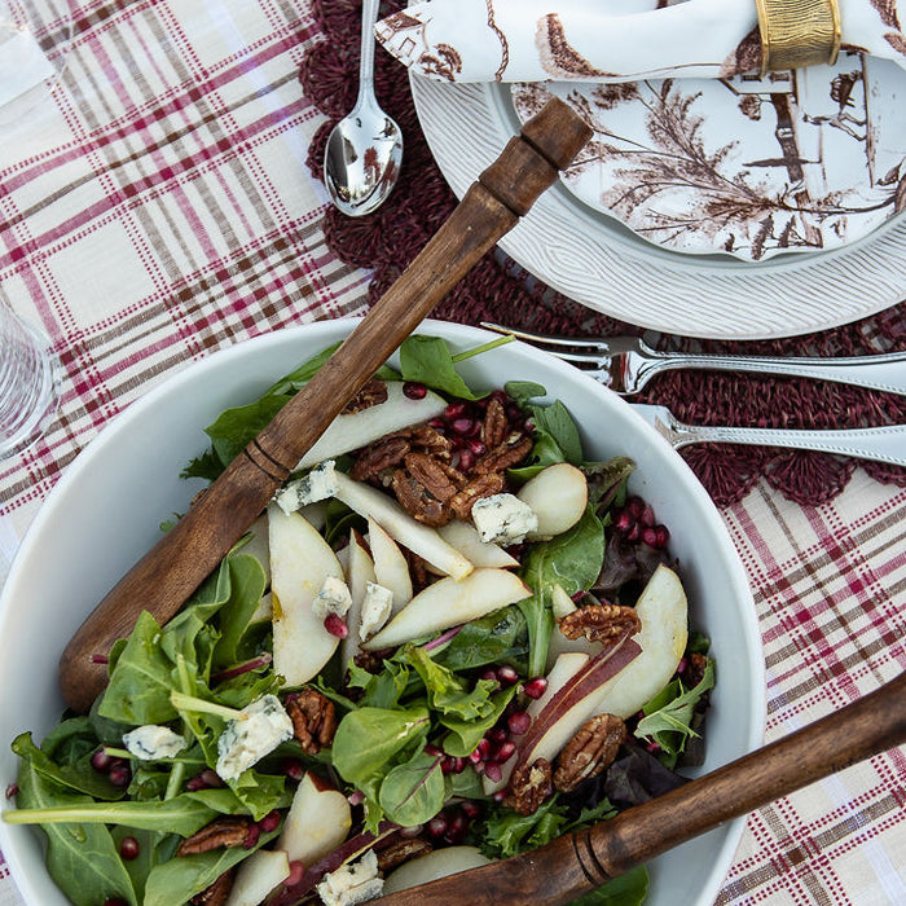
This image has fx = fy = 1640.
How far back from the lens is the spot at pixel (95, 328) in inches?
Around 29.0 inches

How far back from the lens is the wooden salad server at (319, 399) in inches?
Around 23.4 inches

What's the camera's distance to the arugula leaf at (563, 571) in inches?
Around 24.7 inches

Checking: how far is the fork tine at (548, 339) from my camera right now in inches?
Around 27.9 inches

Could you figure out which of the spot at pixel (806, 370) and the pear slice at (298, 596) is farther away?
The spot at pixel (806, 370)

